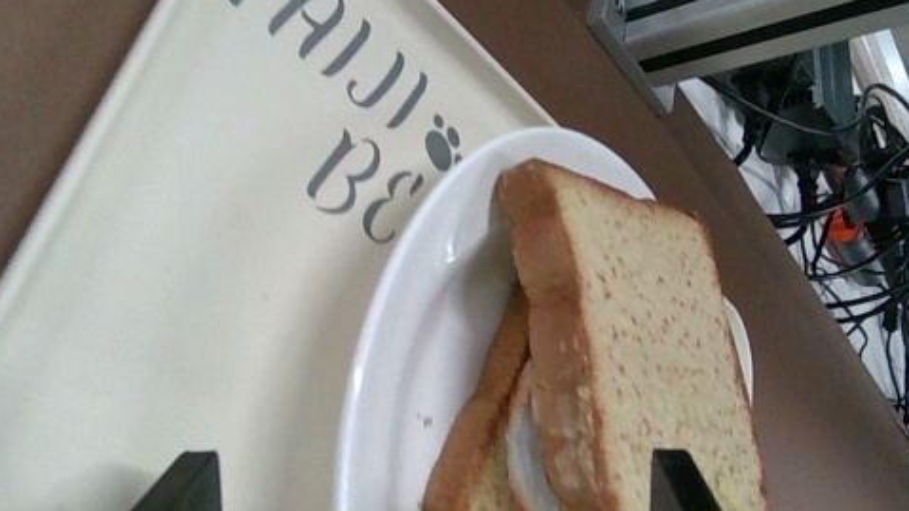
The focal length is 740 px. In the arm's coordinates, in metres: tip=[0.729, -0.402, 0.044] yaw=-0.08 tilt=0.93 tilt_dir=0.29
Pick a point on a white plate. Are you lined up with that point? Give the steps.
White plate: at (412, 388)
Going straight down, the gripper lands at: (355, 455)
Gap right in the picture: about 0.042 m
Gap up in the picture: about 0.013 m
Picture right, in the arm's axes = (cos(yaw), sin(yaw)) = (cos(-0.08), sin(-0.08)) = (0.997, -0.080)
Picture up, in the arm's axes = (-sin(yaw), cos(yaw)) = (0.080, 0.997)
Move = gap right * picture right + gap up * picture up = 0.042 * (0.997, -0.080) + 0.013 * (0.080, 0.997) = (0.043, 0.010) m
Goal = tip + move = (0.729, -0.402) + (0.043, 0.010) = (0.772, -0.392) m
Distance to move = sqrt(0.043^2 + 0.010^2) = 0.044 m
Lined up (within 0.02 m)? 0.044 >= 0.02, so no
